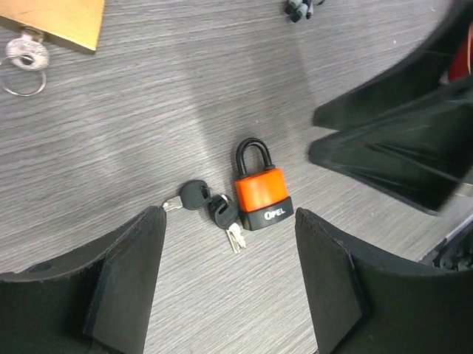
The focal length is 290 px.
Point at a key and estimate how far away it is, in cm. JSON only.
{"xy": [194, 195], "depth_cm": 22.2}
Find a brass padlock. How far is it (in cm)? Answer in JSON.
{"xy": [69, 23], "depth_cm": 16.4}
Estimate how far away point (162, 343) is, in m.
0.221
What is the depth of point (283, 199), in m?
0.242
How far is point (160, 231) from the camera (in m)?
0.140
